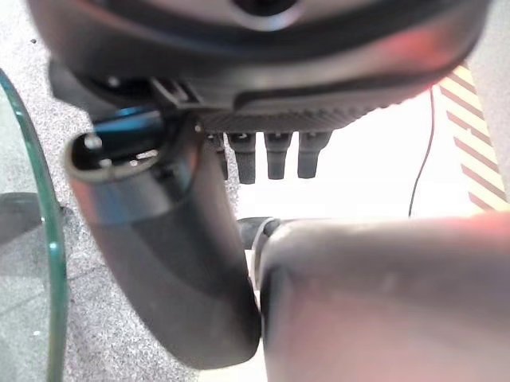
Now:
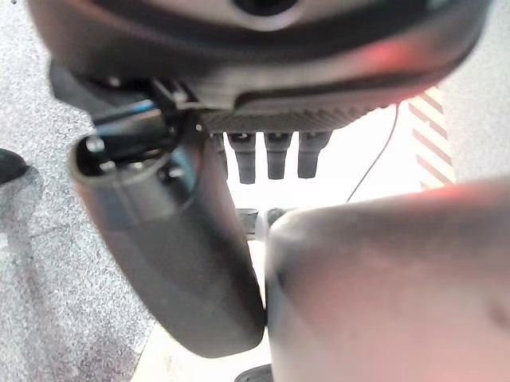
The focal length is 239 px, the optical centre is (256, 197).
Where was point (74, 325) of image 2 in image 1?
[121, 369]
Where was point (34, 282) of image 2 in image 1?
[77, 327]
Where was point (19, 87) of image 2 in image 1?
[46, 128]
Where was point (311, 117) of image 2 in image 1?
on the gripper
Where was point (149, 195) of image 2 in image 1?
moved
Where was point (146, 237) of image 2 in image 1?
moved
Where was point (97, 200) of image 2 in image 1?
on the gripper
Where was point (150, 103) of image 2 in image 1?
moved
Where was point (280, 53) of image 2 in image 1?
on the gripper
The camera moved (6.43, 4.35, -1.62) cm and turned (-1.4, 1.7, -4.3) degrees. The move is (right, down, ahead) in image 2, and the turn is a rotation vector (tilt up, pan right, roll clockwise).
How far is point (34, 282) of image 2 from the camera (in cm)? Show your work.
In image 1: (77, 327)
Lens distortion: small
With the camera's turn undone = (77, 327) rotated by (1.4, -1.7, 4.3) degrees = (59, 308)
Parallax in y = 308 − 282 = 26 px
Pixels from centre = 308 − 197 = 111 px
Depth = (focal length × move down − pixels from centre × move ahead) / parallax = (239 × 4.35 − 111 × (-1.62)) / 26 = (1039.65 − (-179.82)) / 26 = 1219.47 / 26 = 46.9 cm
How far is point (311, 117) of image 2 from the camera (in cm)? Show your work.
In image 1: it moves with the camera, so can't triangulate
Depth by eye ≈ 8.5 cm
